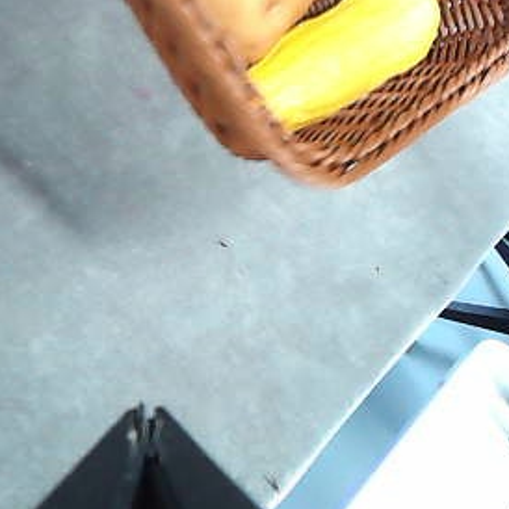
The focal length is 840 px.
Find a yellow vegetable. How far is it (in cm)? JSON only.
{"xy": [344, 51], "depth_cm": 42.5}
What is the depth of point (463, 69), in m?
0.451
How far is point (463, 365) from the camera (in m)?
0.568
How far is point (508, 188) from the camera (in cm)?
72.4
